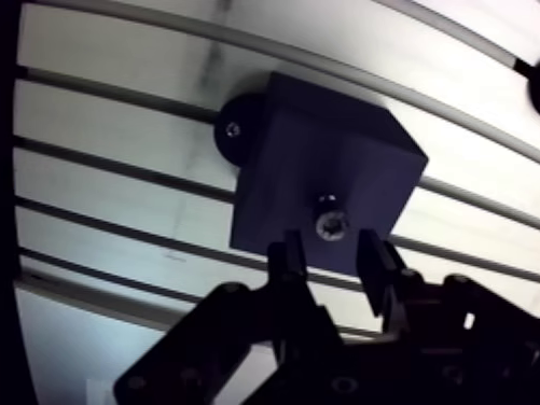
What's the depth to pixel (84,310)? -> 30.9 cm.
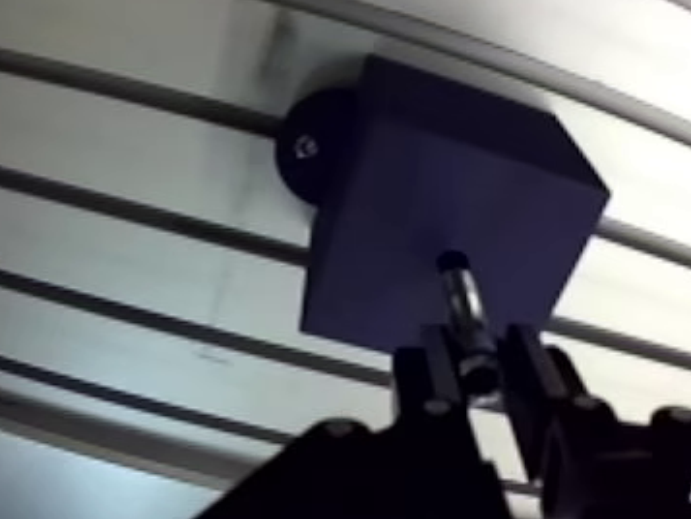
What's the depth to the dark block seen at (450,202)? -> 20.9 cm.
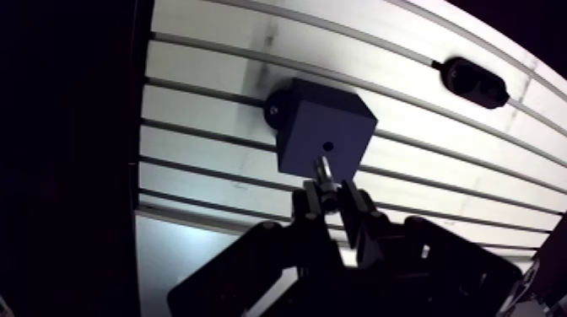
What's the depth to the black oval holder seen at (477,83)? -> 29.4 cm.
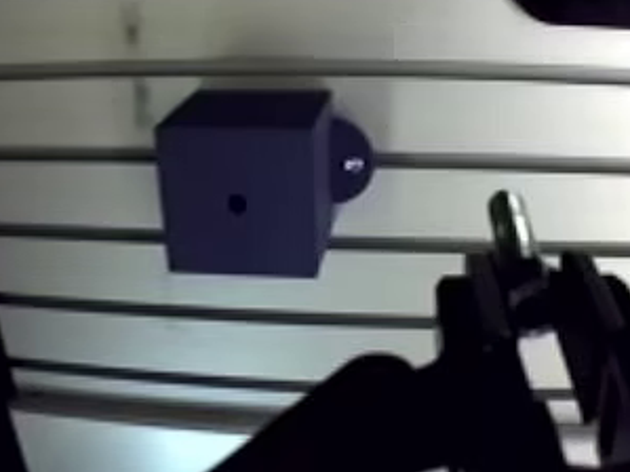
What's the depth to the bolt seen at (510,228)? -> 18.6 cm.
